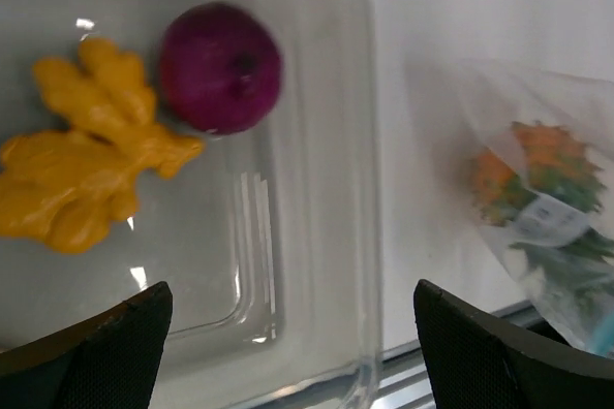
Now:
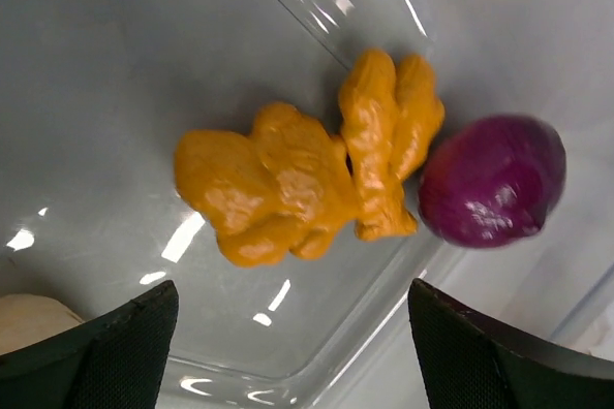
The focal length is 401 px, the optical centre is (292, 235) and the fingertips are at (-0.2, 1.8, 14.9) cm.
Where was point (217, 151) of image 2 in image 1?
out of view
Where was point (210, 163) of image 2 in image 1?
out of view
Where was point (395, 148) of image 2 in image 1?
[118, 104]
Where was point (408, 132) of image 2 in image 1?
[116, 89]
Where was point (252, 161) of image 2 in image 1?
[14, 184]
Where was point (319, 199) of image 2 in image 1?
[87, 175]
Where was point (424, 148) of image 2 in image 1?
[142, 88]
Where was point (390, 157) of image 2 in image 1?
[121, 112]
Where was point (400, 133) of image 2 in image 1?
[113, 93]
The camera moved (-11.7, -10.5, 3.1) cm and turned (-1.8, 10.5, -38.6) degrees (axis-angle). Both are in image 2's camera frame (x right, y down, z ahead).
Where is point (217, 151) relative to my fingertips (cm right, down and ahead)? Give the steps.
In image 1: out of view, so can't triangulate
Depth by eye ≈ 14.9 cm
Right of the camera = (x − centre x) × depth / focal length = (217 − 292) × 14.9 / 401 = -2.8 cm
Down from the camera = (y − centre y) × depth / focal length = (151 − 235) × 14.9 / 401 = -3.1 cm
From the fingertips = (right, down, depth) − fingertips = (-2.8, -3.1, 14.9) − (-0.2, 1.8, 14.9) = (-2.6, -4.9, 0.0) cm
Between the fingers? no
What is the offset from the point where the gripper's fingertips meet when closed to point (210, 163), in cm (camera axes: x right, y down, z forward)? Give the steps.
In image 1: out of view, so can't triangulate
Depth by eye ≈ 14.8 cm
Right of the camera = (x − centre x) × depth / focal length = (210 − 292) × 14.8 / 401 = -3.0 cm
Down from the camera = (y − centre y) × depth / focal length = (163 − 235) × 14.8 / 401 = -2.7 cm
From the fingertips = (right, down, depth) − fingertips = (-3.0, -2.7, 14.8) − (-0.2, 1.8, 14.9) = (-2.8, -4.5, -0.1) cm
Between the fingers? no
